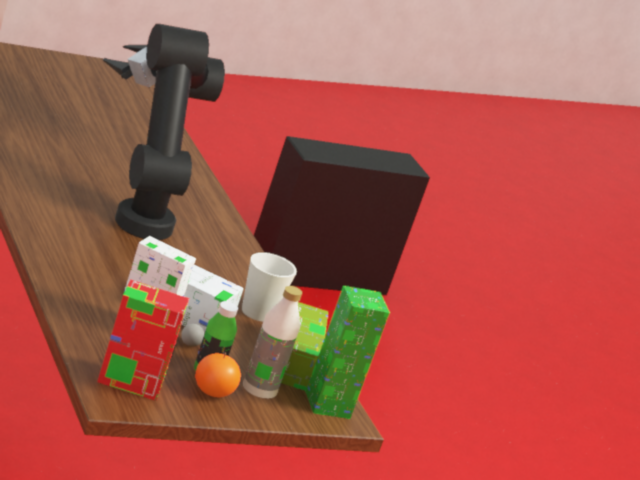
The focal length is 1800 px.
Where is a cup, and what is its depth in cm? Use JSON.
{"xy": [266, 284], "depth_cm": 325.5}
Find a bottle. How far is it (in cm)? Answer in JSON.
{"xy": [274, 346], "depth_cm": 300.7}
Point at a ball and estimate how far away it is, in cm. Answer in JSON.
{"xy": [192, 335], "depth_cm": 310.7}
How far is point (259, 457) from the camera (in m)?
4.15
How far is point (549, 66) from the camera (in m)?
7.18
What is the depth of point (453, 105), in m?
6.83
